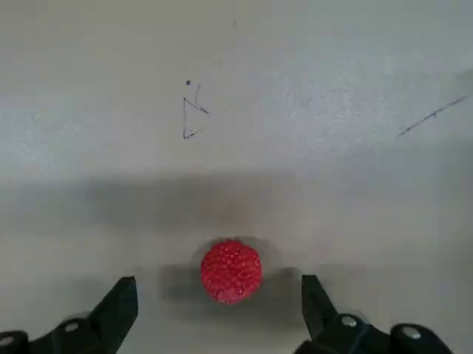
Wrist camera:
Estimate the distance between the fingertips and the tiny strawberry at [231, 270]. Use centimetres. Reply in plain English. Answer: Measured from the fingertips, the tiny strawberry at [231, 270] is 1.7 cm away.
